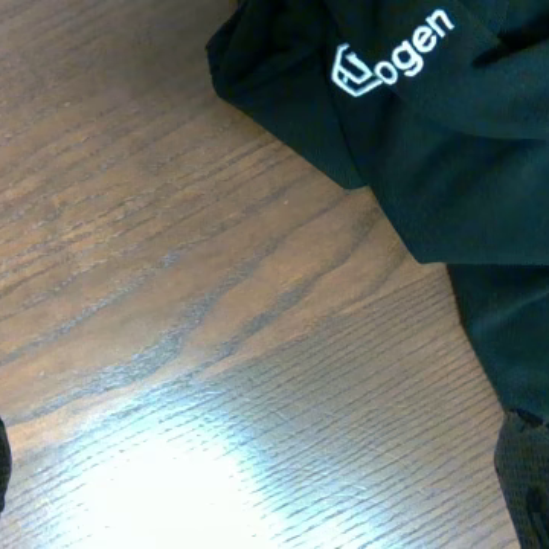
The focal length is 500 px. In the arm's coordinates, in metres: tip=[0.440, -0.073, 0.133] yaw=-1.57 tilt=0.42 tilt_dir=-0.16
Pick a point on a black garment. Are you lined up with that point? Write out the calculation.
Black garment: at (543, 153)
Going straight down, the gripper lands at: (228, 342)
Error right in the picture ≈ 0.131 m
Error up in the picture ≈ 0.084 m
Picture right, in the arm's axes = (cos(yaw), sin(yaw)) = (cos(-1.57), sin(-1.57)) = (0.001, -1.000)
Picture up, in the arm's axes = (-sin(yaw), cos(yaw)) = (1.000, 0.001)
Move = error right × picture right + error up × picture up = 0.131 × (0.001, -1.000) + 0.084 × (1.000, 0.001) = (0.084, -0.131) m
Goal = tip + move = (0.440, -0.073) + (0.084, -0.131) = (0.524, -0.204) m
Distance to move = √(0.084² + (-0.131)²) = 0.156 m
Lined up (within 0.02 m)? 0.156 ≥ 0.02, so no
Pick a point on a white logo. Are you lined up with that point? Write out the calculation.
White logo: at (356, 78)
Going straight down, the gripper lands at: (228, 342)
Error right in the picture ≈ 0.051 m
Error up in the picture ≈ 0.113 m
Picture right, in the arm's axes = (cos(yaw), sin(yaw)) = (cos(-1.57), sin(-1.57)) = (0.001, -1.000)
Picture up, in the arm's axes = (-sin(yaw), cos(yaw)) = (1.000, 0.001)
Move = error right × picture right + error up × picture up = 0.051 × (0.001, -1.000) + 0.113 × (1.000, 0.001) = (0.113, -0.051) m
Goal = tip + move = (0.440, -0.073) + (0.113, -0.051) = (0.553, -0.124) m
Distance to move = √(0.113² + (-0.051)²) = 0.124 m
Lined up (within 0.02 m)? 0.124 ≥ 0.02, so no
